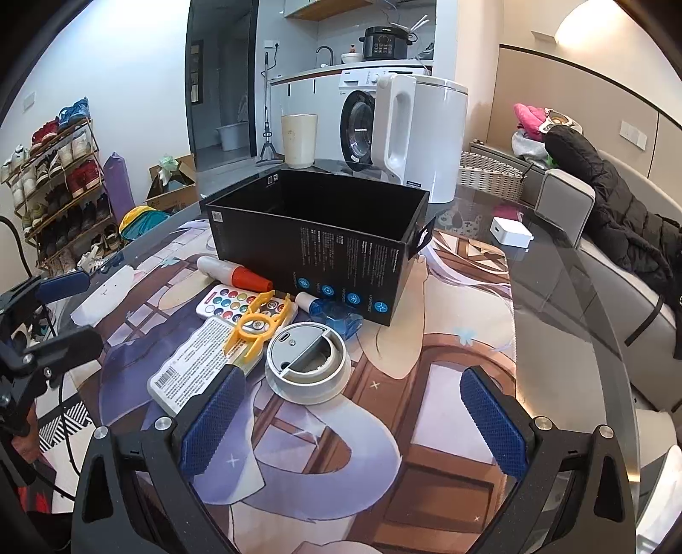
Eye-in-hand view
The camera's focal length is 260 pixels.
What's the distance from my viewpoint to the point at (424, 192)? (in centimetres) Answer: Estimated at 23.3 centimetres.
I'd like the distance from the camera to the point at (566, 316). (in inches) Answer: 8.8 inches.
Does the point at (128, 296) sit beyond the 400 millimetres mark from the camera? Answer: no
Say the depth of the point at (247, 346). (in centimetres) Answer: It's 15.6 centimetres away.
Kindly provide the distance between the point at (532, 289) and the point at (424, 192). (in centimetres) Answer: My estimate is 16.8 centimetres.
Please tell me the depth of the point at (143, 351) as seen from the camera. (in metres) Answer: Depth: 0.161 metres.
